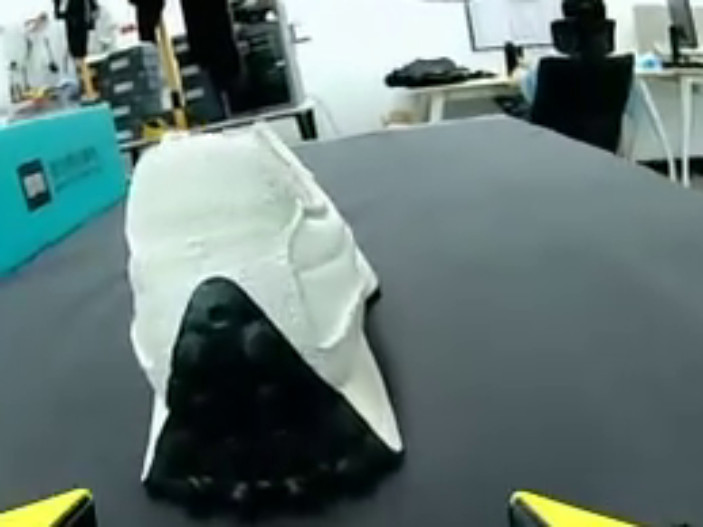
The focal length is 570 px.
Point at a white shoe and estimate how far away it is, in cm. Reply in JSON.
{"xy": [251, 278], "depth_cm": 15.9}
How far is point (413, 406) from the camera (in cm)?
22.3
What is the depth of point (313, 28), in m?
3.073
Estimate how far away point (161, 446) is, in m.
0.181
